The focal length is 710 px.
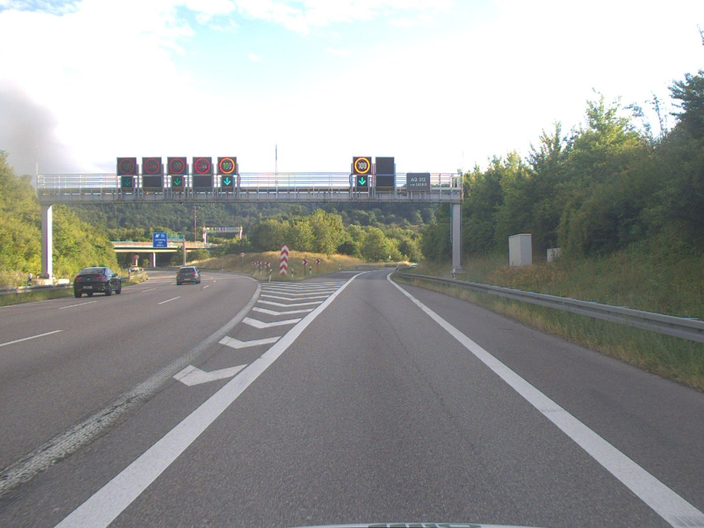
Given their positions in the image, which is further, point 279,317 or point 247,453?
point 279,317

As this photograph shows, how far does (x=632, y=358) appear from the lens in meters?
11.7

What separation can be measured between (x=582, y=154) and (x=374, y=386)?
3274 cm

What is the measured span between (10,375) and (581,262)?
25.2 meters

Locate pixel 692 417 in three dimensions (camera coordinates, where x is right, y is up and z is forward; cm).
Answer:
(361, -155, 736)

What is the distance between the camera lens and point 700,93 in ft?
85.5

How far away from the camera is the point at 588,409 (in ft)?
25.3

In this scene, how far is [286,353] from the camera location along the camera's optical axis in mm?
12507

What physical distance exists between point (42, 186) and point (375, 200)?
79.8ft

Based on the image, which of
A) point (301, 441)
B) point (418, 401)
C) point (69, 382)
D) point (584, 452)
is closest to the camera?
point (584, 452)

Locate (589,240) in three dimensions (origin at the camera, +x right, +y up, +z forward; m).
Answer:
(10.26, 0.98, 30.23)

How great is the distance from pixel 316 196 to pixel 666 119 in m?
26.6

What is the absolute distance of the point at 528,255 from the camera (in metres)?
37.4

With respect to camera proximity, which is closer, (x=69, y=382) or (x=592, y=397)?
(x=592, y=397)

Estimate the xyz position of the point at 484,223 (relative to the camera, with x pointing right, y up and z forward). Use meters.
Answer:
(10.71, 3.09, 56.93)

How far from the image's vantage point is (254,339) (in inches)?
575

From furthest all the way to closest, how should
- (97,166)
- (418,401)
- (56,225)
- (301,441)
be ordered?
(56,225) > (97,166) > (418,401) > (301,441)

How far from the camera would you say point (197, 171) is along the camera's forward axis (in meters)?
52.4

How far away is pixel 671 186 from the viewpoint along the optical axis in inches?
850

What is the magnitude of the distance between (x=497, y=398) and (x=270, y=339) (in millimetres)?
7209

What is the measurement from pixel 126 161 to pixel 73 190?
4453 millimetres

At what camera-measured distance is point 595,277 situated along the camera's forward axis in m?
26.8

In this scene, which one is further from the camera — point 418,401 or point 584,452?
point 418,401
